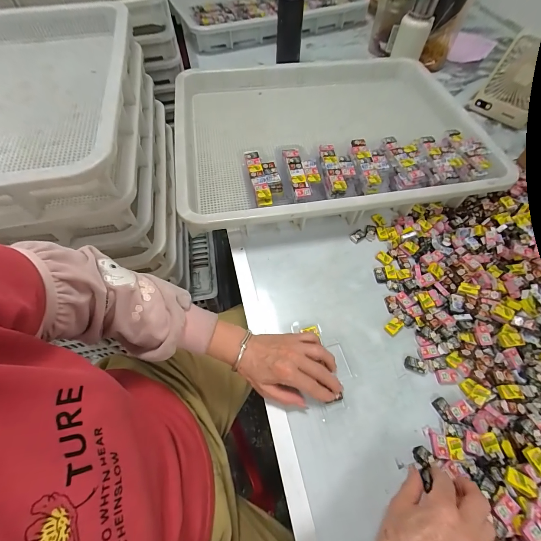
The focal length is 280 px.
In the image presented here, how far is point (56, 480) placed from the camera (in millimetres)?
179

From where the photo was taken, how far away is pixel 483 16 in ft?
3.277

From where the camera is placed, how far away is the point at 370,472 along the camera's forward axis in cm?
34.5

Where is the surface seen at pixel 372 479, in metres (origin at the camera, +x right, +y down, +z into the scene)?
(0.124, 0.253, 0.341)

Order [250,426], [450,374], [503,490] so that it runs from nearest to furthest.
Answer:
[503,490] < [450,374] < [250,426]

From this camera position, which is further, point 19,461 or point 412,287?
point 412,287

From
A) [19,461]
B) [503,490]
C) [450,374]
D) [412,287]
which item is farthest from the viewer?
[412,287]

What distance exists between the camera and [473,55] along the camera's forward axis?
0.888 meters

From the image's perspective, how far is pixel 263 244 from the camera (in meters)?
0.521

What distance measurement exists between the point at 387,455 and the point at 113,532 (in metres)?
0.306

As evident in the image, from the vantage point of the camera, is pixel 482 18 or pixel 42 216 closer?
pixel 42 216

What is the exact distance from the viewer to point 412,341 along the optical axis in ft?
1.387

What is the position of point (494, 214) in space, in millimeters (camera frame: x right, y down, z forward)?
(409, -102, 513)

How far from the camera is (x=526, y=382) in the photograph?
14.67 inches

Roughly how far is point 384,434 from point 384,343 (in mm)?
120

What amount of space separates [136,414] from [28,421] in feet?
0.339

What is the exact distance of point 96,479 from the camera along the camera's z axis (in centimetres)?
19.9

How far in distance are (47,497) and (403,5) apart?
1251 mm

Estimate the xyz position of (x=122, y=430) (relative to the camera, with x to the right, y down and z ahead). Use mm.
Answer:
(-127, 137, 242)

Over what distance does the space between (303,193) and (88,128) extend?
1.124ft

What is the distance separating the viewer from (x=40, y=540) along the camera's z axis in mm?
162

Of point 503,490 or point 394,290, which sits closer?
point 503,490

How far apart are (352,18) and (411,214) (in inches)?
36.64
